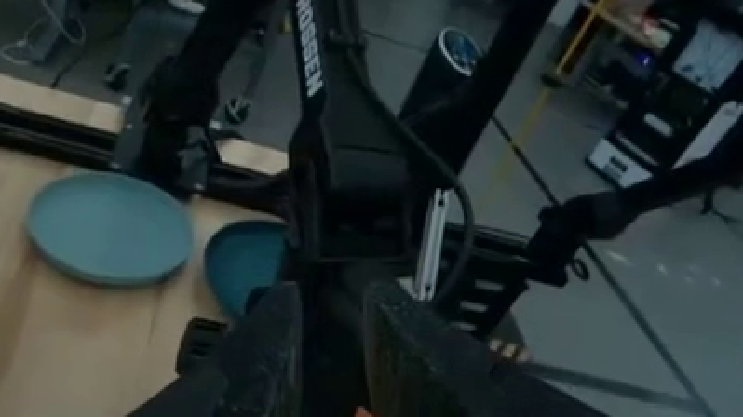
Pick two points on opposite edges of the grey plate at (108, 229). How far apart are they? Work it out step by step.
Real span ≈ 18.1 cm
Opposite edges: (27, 229), (190, 229)
Span in the image = 190 - 27 = 163 px
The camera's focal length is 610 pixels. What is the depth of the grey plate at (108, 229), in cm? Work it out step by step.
Distance from the camera = focal length · real span / span in the image = 610 · 18.1 / 163 = 67.7 cm
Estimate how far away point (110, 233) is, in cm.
69.0
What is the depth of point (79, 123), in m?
0.833
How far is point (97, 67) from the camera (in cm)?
282.4
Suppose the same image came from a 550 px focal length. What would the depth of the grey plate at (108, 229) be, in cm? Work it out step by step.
Distance from the camera = focal length · real span / span in the image = 550 · 18.1 / 163 = 61.1 cm
